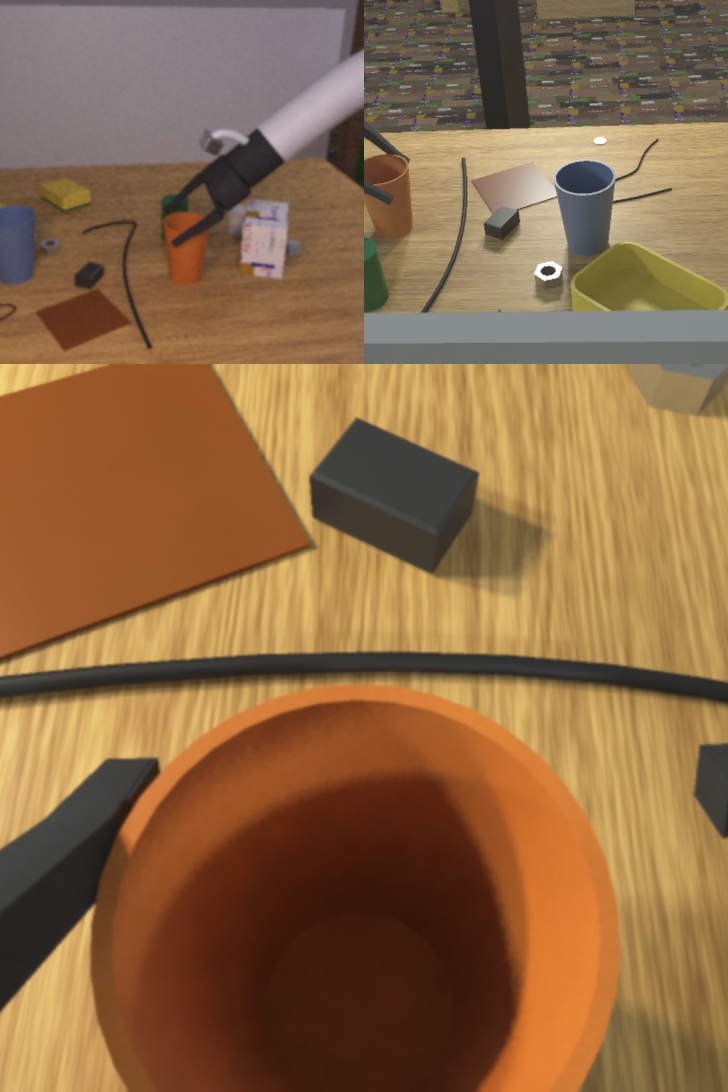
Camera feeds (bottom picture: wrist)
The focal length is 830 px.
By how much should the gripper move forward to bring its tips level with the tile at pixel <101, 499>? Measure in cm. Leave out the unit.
15.4

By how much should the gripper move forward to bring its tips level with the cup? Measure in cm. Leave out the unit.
5.2

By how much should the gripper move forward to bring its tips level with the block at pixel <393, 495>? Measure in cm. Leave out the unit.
13.7

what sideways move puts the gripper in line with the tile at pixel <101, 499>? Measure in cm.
10.8 to the left

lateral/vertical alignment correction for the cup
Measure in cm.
1.8 to the left, 6.4 down

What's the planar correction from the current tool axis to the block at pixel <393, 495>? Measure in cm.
1.0 to the left, 3.1 up

